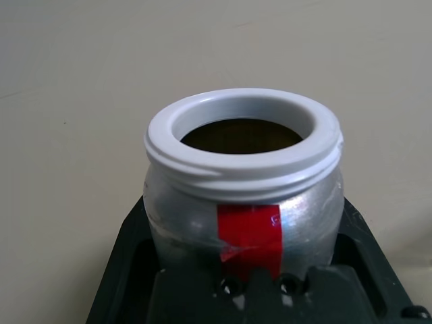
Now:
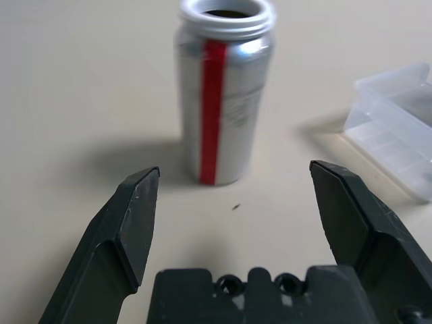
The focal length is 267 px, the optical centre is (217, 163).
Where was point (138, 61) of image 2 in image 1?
[129, 133]
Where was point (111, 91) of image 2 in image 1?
[85, 191]
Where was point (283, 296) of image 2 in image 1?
on the gripper
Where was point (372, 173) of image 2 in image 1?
out of view
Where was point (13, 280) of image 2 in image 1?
out of view
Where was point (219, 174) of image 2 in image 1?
out of view
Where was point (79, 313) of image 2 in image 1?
on the gripper
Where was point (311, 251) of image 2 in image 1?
out of view
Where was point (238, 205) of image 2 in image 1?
out of view
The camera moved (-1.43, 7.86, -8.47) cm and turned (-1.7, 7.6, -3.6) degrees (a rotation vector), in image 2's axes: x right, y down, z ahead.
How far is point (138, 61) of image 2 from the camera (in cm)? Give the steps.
Same point in image 1: (129, 133)
Lens distortion: small
Corrected for the turn = (129, 133) rotated by (1.7, -7.6, 3.6) degrees = (90, 116)
Shift in y = 116 − 61 = 55 px
Pixels from centre = 116 − 163 = -47 px
Depth = (focal length × move down − pixels from centre × move ahead) ÷ shift = (267 × 7.86 − (-47) × (-8.47)) ÷ 55 = (2098.62 − 398.09) ÷ 55 = 1700.53 ÷ 55 = 30.9 cm
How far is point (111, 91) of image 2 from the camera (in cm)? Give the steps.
Same point in image 1: (85, 191)
Lens distortion: small
Corrected for the turn = (85, 191) rotated by (1.7, -7.6, 3.6) degrees = (37, 175)
Shift in y = 175 − 91 = 84 px
Pixels from centre = 175 − 163 = 12 px
Depth = (focal length × move down − pixels from centre × move ahead) ÷ shift = (267 × 7.86 − 12 × (-8.47)) ÷ 84 = (2098.62 − (-101.64)) ÷ 84 = 2200.26 ÷ 84 = 26.2 cm
